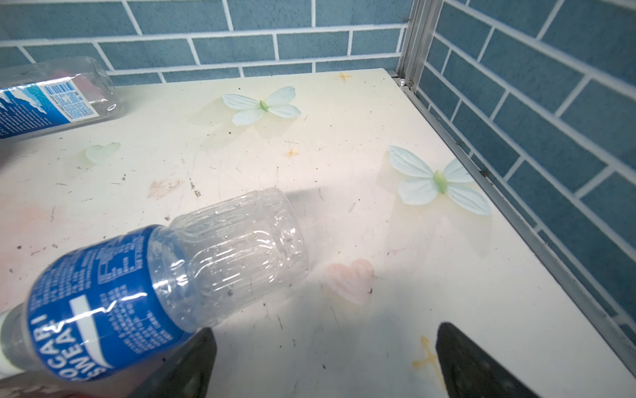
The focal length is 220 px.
[request] how far the bottle at [172, 285] from gripper fingers
A rough figure will do.
[reply] 7 centimeters
